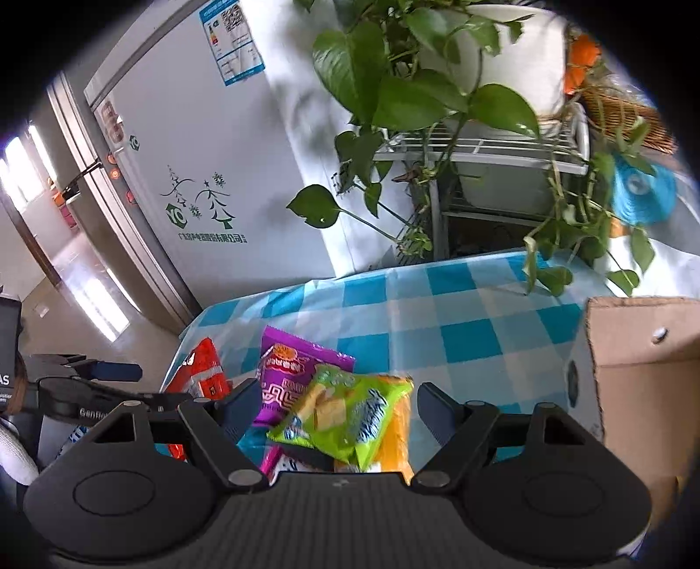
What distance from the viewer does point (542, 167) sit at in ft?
0.78

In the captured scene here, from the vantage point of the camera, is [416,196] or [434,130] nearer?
[434,130]

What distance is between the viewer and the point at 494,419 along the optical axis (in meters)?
0.08

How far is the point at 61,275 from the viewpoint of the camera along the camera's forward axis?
2112 millimetres

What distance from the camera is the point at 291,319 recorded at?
40.6cm

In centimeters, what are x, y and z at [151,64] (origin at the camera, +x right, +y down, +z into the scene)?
(-26.4, -32.8, 30.8)

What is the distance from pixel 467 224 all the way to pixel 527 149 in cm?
35.5

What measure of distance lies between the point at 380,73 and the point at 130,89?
0.44 metres

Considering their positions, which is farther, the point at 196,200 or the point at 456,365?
the point at 196,200

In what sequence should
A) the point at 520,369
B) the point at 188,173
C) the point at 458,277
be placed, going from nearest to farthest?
the point at 520,369
the point at 458,277
the point at 188,173

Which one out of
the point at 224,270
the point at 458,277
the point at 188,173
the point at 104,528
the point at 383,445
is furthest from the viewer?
the point at 224,270

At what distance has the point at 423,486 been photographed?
52 millimetres

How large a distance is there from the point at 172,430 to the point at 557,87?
1.353ft

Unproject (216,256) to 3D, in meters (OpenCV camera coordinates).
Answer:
(-0.231, -0.081, 0.577)

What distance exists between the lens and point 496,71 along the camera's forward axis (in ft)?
0.70

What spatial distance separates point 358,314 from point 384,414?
0.650ft

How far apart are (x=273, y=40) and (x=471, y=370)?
386 mm

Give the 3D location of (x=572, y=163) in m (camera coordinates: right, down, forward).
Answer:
(0.210, -0.123, 0.220)

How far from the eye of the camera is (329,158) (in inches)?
14.75

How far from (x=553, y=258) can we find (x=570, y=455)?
0.34 metres

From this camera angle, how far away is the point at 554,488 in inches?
1.72

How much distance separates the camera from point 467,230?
0.62m

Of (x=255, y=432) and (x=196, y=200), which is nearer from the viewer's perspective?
(x=255, y=432)
